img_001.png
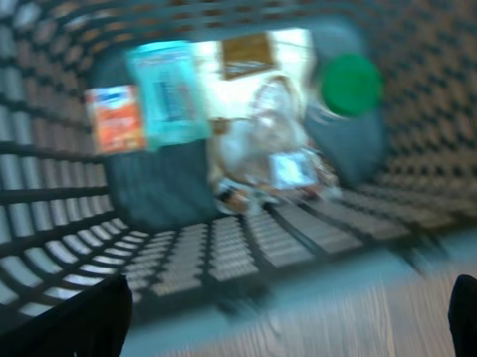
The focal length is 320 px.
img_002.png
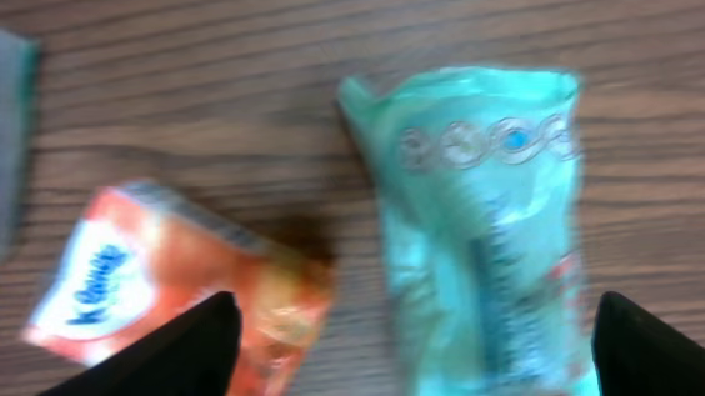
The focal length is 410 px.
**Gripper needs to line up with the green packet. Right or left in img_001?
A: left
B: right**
A: left

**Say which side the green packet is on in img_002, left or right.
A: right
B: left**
A: right

